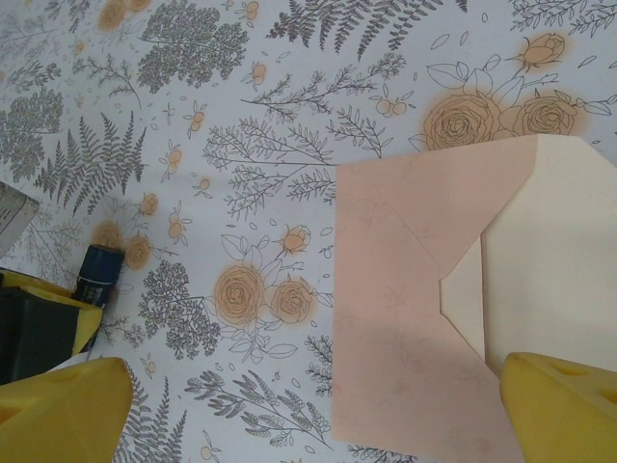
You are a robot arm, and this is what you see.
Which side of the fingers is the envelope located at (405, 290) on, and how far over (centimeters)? Looks like 5.1 centimeters to the right.
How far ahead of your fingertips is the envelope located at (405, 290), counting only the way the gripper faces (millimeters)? 103 millimeters from the fingertips.
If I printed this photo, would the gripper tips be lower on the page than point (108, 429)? No.
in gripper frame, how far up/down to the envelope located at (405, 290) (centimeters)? Move 4.5 centimeters down.
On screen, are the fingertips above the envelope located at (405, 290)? No.
